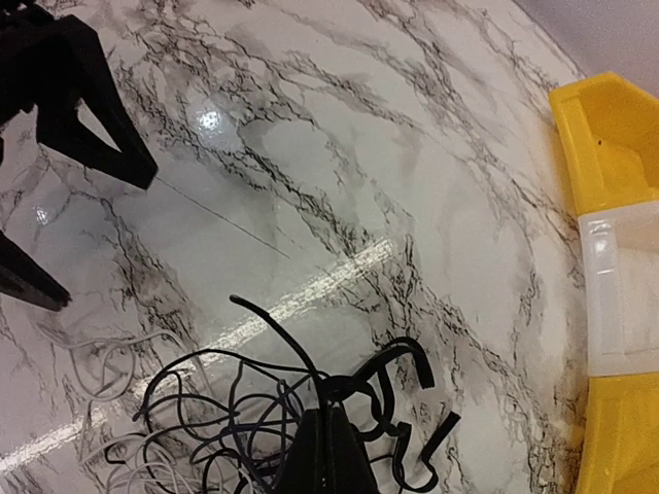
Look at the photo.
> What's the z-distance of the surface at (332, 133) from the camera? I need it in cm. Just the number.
24.7
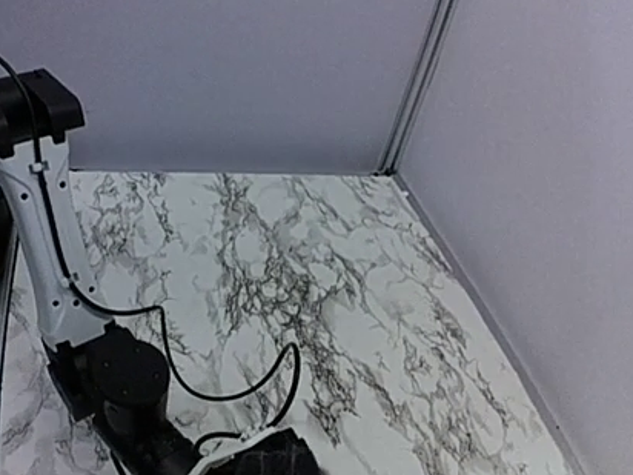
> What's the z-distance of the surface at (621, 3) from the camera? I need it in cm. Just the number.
57.8
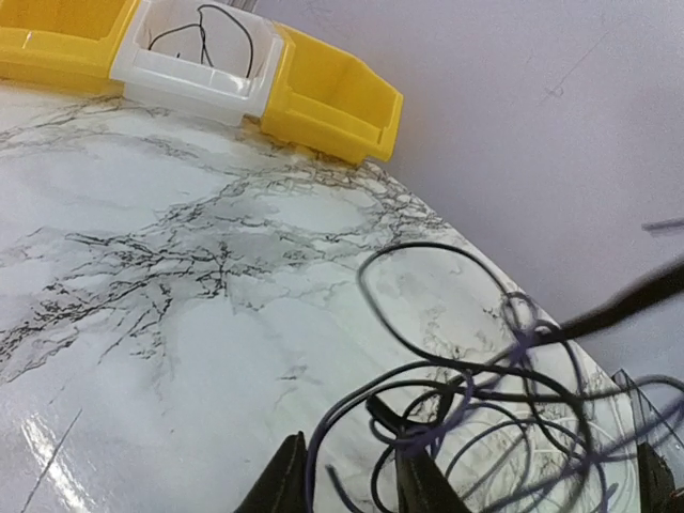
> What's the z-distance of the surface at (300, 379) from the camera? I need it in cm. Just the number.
13.8
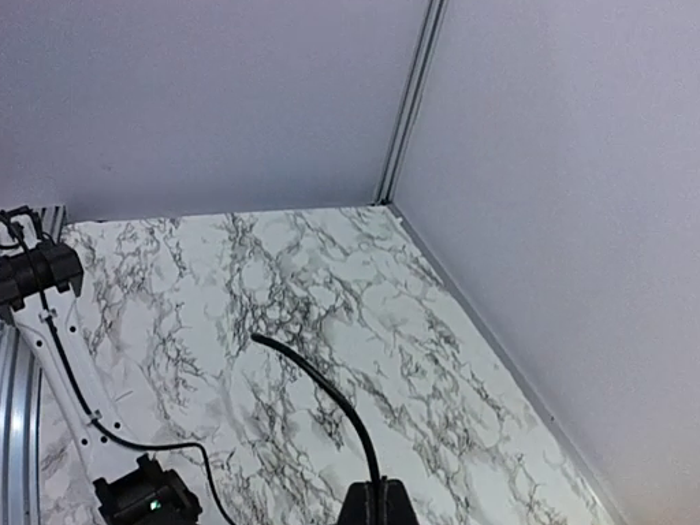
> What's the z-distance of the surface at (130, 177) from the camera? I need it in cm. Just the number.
88.0
